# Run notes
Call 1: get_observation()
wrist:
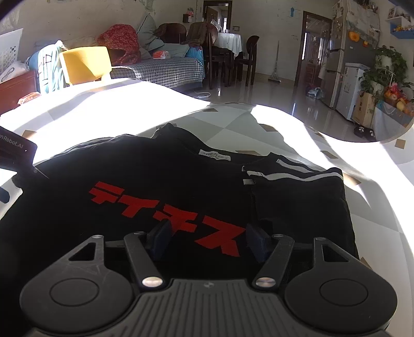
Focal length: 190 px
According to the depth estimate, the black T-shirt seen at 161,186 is 197 millimetres from the camera.
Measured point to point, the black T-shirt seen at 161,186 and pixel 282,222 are 125 millimetres apart.
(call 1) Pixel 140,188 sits 196 millimetres from the camera.
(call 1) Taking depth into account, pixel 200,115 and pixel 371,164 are 492 millimetres apart.
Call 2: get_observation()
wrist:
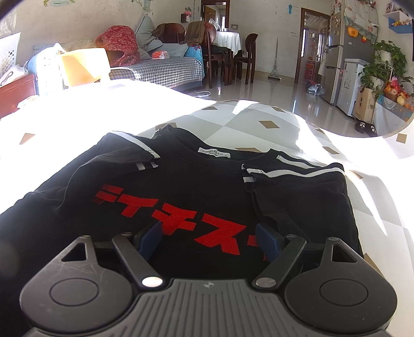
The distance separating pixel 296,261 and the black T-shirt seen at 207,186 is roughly 135 millimetres.
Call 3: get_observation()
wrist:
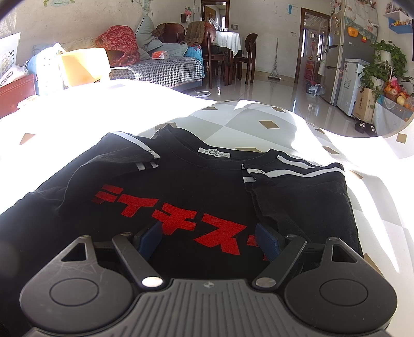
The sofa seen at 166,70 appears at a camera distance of 1275 millimetres.
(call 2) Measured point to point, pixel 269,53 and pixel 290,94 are 1861 millimetres apart.
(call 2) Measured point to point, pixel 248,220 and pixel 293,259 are 100 millimetres apart.
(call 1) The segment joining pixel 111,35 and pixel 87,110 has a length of 1213 millimetres.
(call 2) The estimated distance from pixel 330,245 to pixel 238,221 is 100 millimetres.
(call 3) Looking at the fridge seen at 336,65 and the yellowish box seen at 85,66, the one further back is the fridge.
